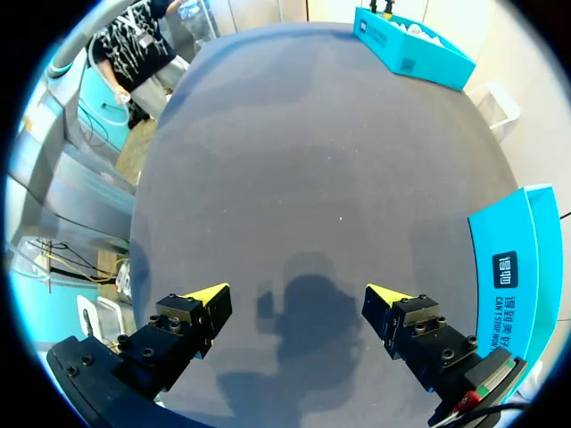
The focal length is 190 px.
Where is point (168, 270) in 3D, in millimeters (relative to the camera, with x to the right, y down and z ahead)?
(-213, 84, 246)

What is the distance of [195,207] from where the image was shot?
0.271 m

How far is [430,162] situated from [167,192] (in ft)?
1.585

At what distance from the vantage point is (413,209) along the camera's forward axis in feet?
0.809

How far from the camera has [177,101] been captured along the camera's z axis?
367 millimetres

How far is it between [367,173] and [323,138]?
0.302 ft

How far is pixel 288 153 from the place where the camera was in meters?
0.284

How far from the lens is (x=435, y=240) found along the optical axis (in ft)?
0.758

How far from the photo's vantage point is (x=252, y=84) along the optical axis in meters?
0.348

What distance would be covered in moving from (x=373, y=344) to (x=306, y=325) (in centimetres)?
9.9

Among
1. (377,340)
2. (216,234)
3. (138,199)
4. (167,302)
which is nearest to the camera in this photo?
(167,302)

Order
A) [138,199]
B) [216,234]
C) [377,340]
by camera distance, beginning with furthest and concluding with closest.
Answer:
[138,199], [216,234], [377,340]

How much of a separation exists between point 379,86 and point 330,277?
419 mm

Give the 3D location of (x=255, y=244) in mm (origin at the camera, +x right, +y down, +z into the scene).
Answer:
(-58, 35, 249)

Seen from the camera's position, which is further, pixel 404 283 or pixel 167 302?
pixel 404 283

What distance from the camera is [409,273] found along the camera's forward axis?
0.223 metres

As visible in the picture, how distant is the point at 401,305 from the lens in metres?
0.071

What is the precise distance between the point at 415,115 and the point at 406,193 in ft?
0.670

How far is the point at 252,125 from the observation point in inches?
12.09

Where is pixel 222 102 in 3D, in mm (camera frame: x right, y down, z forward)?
(-170, -260, 337)

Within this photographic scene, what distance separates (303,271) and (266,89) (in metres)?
0.374

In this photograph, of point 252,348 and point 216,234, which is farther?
point 216,234

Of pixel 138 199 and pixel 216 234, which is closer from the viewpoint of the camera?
pixel 216 234
